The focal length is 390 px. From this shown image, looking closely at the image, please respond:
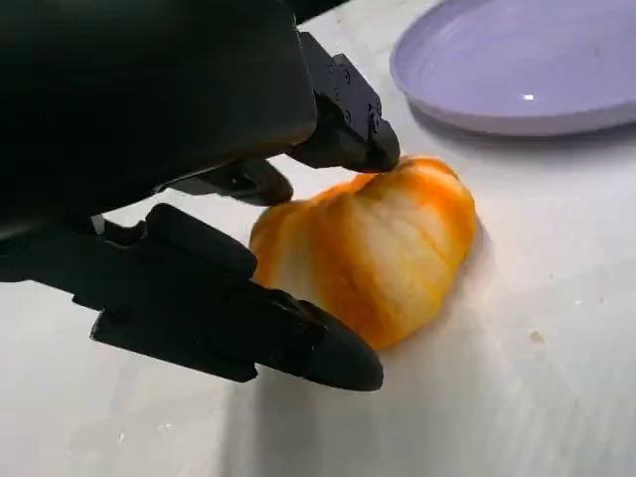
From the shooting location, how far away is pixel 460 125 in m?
0.209

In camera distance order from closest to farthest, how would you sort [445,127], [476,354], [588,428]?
[588,428]
[476,354]
[445,127]

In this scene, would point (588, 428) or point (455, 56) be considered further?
point (455, 56)

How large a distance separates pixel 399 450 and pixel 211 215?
0.656 feet

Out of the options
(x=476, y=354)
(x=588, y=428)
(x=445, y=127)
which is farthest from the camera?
(x=445, y=127)

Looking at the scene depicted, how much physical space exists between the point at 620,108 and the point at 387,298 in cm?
13.0

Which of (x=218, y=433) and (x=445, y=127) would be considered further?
(x=445, y=127)

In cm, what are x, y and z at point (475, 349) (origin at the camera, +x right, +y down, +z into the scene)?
(5.7, 4.1, 14.6)

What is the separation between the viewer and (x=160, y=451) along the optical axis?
16.7cm

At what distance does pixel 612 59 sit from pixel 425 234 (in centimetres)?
18.0

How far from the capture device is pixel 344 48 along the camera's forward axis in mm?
389

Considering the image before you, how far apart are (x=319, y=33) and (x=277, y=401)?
42.3 centimetres

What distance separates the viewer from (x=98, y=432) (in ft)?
0.610

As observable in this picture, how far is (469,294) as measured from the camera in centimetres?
16.2

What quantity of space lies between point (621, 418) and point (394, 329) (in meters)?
0.072

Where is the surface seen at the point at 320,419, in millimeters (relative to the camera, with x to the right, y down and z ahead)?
(-1, 70, 151)

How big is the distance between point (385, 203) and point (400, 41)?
16.8 centimetres

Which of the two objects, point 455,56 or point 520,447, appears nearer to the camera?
point 520,447

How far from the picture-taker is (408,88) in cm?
23.5

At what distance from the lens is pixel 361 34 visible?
1.311 ft

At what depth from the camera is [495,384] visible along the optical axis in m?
0.136

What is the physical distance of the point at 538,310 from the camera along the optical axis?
147mm

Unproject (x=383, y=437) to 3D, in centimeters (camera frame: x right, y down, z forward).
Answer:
(2.1, 7.0, 13.8)
